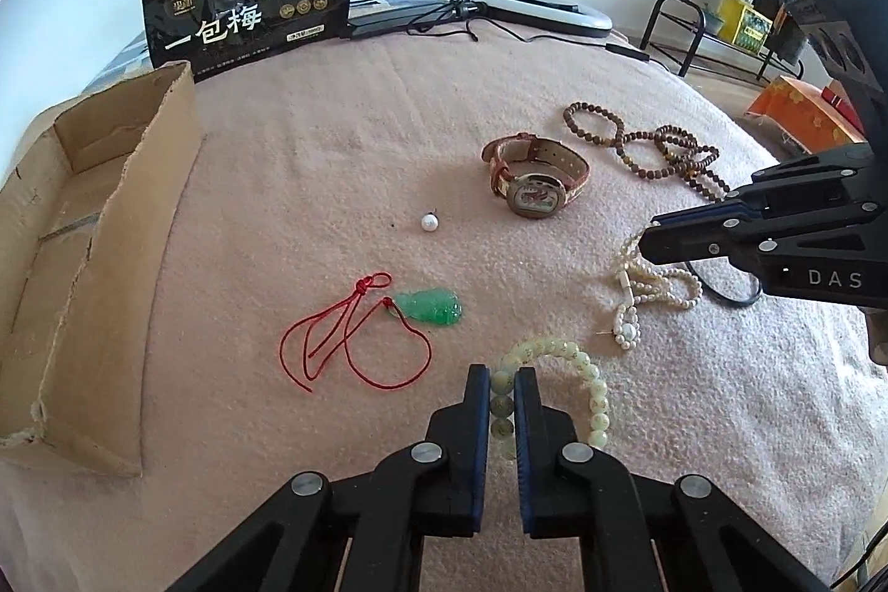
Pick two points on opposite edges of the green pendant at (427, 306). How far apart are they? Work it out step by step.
Physical span ≈ 2.8 cm
Endpoints: (397, 306), (460, 306)
Span in the image = 460 - 397 = 63 px
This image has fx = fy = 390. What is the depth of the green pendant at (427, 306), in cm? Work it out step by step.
Depth = focal length * physical span / span in the image = 390 * 2.8 / 63 = 17.3 cm
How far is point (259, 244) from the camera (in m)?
0.170
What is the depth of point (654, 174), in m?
0.262
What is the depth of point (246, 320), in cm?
14.5
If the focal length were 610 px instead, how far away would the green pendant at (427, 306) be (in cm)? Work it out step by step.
Depth = focal length * physical span / span in the image = 610 * 2.8 / 63 = 27.1 cm
